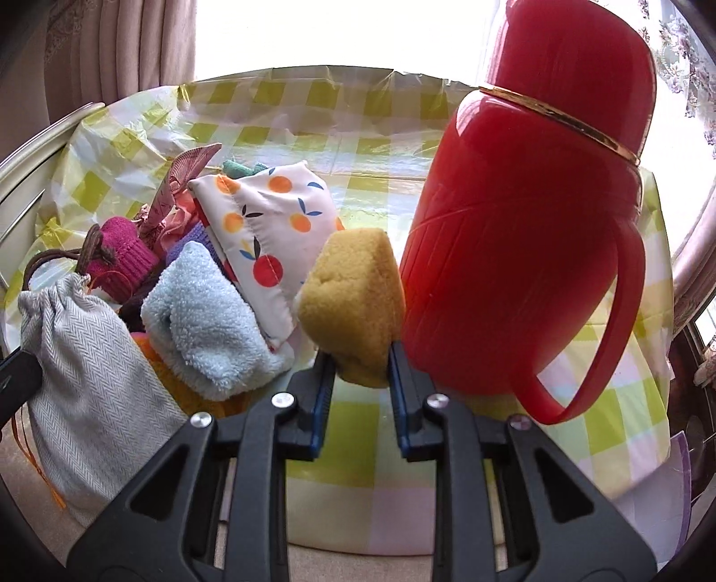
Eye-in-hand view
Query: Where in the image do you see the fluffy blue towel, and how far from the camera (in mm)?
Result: (x=206, y=322), 114mm
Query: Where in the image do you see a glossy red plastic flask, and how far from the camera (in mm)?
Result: (x=514, y=250), 98mm
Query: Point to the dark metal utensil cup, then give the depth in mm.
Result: dark metal utensil cup not found
